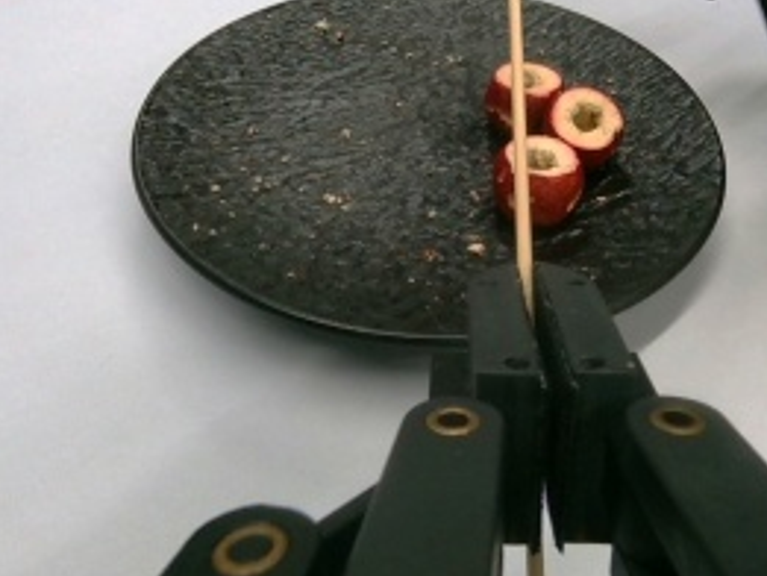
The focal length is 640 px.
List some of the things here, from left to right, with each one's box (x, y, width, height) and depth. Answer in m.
- red hawthorn fruit: [485, 62, 79, 73]; 0.244 m
- red hawthorn fruit: [494, 135, 91, 91]; 0.203 m
- red hawthorn fruit: [544, 85, 79, 85]; 0.235 m

